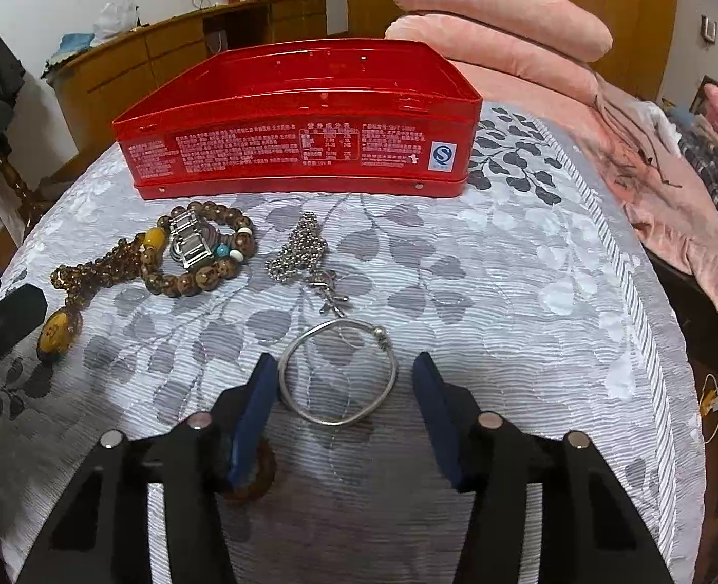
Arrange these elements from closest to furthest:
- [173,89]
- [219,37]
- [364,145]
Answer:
[364,145] → [173,89] → [219,37]

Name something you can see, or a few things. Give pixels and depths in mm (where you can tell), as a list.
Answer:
- open rectangular red tin [294,122]: 154 mm
- metal link watch band [191,243]
- smooth silver bangle [337,374]

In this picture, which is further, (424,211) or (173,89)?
(173,89)

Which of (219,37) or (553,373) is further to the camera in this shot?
(219,37)

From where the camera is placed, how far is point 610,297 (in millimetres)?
146

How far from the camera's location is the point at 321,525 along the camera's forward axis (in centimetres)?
8.8

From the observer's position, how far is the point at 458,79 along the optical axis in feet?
0.600

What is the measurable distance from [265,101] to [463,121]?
10.9 cm

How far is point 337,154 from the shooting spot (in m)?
0.171

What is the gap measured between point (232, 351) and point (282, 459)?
52 millimetres

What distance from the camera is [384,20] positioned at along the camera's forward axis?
2.614 m

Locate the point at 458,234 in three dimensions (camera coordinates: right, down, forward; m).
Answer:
(0.057, -0.032, 0.172)

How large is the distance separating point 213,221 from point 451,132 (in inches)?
5.97

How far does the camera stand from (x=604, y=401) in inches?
4.34

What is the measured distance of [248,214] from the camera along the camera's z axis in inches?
7.15

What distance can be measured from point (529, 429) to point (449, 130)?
154 mm

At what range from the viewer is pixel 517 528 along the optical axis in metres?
0.042

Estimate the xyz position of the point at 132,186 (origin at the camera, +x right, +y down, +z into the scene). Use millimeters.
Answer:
(-195, -91, 210)
